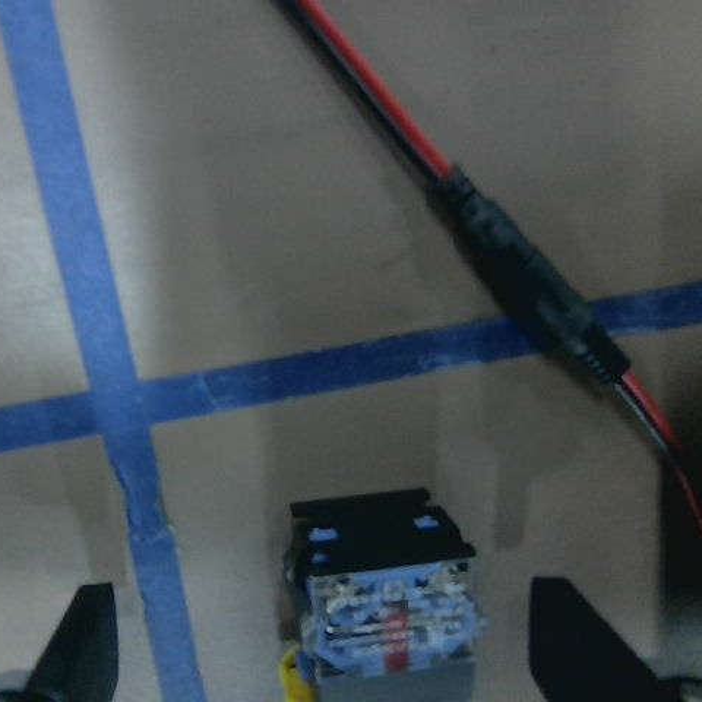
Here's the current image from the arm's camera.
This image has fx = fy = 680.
Operator: The black connector at (544, 306) on the left side of the tool? Format: JSON
Robot: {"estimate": false}
Operator: How far away does the black connector at (544, 306) sit from the point where this was shot (millimetres)? Format: JSON
Robot: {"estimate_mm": 140}
Operator: How far is the black connector at (544, 306) displaced vertically from the end effector's aim, in the end effector frame (millimetres)? Format: JSON Use signs: + is up.
Robot: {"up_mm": 69}
